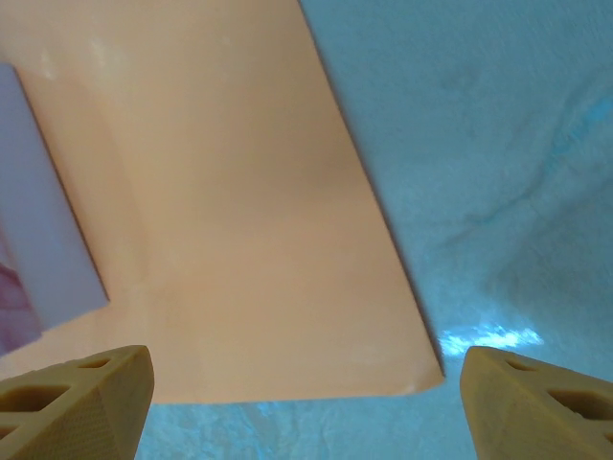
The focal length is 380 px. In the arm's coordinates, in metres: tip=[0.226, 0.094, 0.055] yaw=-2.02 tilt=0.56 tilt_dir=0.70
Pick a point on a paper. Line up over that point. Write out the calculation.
Paper: at (207, 162)
Going straight down, the gripper lands at: (372, 297)
Error right in the image ~ -0.073 m
Error up in the image ~ 0.044 m
Image right, in the arm's axes = (cos(yaw), sin(yaw)) = (cos(-2.02), sin(-2.02)) = (-0.434, -0.901)
Image up, in the arm's axes = (-sin(yaw), cos(yaw)) = (0.901, -0.434)
Move = error right * image right + error up * image up = -0.073 * (-0.434, -0.901) + 0.044 * (0.901, -0.434) = (0.071, 0.047) m
Target = tip + move = (0.226, 0.094) + (0.071, 0.047) = (0.297, 0.141) m
Distance to move = sqrt(0.071**2 + 0.047**2) = 0.085 m
Lined up before the move (within 0.02 m)? 0.085 >= 0.02, so no
